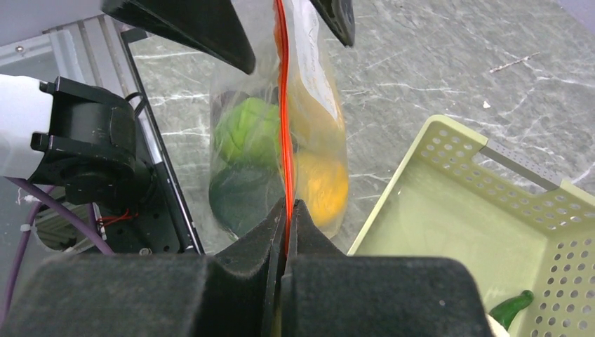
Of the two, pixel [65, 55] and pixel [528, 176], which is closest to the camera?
pixel [528, 176]

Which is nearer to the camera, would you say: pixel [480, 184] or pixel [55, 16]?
pixel [480, 184]

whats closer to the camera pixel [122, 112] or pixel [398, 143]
pixel [122, 112]

